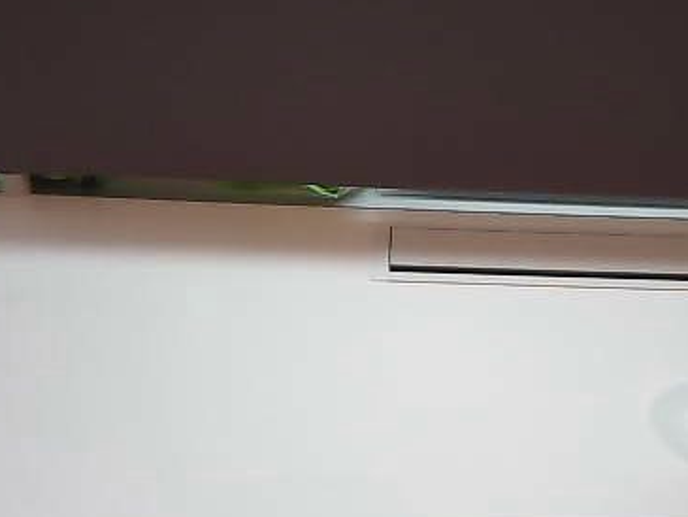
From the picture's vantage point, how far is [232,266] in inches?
24.47

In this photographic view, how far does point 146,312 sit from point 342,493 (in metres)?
0.219

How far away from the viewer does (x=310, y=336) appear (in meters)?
0.526

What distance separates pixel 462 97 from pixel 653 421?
0.335 m

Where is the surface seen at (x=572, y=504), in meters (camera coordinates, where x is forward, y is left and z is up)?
(0.377, -0.104, -0.113)

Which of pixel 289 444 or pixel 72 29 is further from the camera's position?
pixel 72 29

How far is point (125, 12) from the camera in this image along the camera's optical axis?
676 millimetres

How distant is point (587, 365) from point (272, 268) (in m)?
0.237

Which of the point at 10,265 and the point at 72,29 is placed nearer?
the point at 10,265

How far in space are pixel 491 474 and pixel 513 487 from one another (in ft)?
0.046

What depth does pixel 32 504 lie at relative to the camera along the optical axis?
383 mm

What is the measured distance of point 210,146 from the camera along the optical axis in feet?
2.355

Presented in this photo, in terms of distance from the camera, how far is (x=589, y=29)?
0.658 meters

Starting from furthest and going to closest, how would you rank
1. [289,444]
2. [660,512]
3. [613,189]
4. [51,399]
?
[613,189], [51,399], [289,444], [660,512]

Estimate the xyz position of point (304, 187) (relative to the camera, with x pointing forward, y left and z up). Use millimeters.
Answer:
(749, 33, 60)

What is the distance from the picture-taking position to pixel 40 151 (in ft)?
2.392

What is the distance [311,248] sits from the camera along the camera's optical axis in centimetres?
65.7

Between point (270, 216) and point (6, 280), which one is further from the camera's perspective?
point (270, 216)

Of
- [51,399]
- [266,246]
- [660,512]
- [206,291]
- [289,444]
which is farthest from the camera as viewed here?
[266,246]

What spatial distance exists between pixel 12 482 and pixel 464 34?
1.478ft

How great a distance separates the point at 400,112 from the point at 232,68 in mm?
132

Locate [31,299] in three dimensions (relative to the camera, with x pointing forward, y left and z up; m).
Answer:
(0.569, 0.196, -0.027)

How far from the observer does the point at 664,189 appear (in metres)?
0.712
